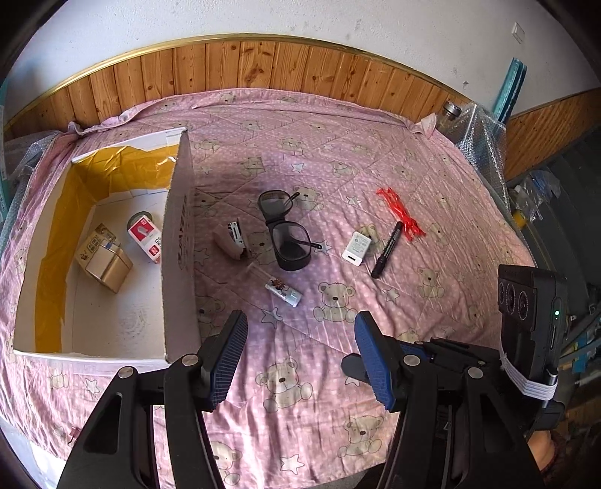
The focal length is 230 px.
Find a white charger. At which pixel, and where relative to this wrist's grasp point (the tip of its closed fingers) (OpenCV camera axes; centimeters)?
(357,248), offset (8.4, -4.5, 20.4)

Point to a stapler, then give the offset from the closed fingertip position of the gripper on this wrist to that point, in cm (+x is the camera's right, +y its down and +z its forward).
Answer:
(233, 242), offset (-9.0, -5.2, 17.2)

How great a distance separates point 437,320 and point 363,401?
17.9 cm

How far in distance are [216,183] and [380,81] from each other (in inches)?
24.04

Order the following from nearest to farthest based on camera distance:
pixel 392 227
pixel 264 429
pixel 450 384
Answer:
pixel 450 384 → pixel 264 429 → pixel 392 227

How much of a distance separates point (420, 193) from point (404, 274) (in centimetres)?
24.8

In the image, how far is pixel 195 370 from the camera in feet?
0.232

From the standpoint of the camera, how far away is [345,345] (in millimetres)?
274

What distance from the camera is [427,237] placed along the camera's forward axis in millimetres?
403

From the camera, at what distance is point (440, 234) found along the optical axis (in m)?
0.417

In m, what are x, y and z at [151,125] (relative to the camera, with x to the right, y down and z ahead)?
(-0.393, -0.343, 0.445)

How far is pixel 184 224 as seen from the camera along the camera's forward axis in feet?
0.830

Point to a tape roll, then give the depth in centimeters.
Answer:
[132, 220], 30.0 centimeters

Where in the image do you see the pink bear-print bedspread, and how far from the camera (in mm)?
(432, 180), 526 mm

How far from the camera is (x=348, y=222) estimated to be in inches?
14.91

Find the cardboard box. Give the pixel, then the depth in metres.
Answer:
(180,240), 0.228 metres

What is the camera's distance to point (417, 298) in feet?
1.079

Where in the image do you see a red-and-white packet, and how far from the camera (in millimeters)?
(145, 237), 277 millimeters

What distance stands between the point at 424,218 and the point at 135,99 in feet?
2.703

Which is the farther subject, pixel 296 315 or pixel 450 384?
pixel 296 315

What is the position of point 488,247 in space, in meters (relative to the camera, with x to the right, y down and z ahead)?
(0.469, -0.019, 0.438)

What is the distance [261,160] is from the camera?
0.429 m

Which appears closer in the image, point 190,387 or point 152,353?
point 190,387
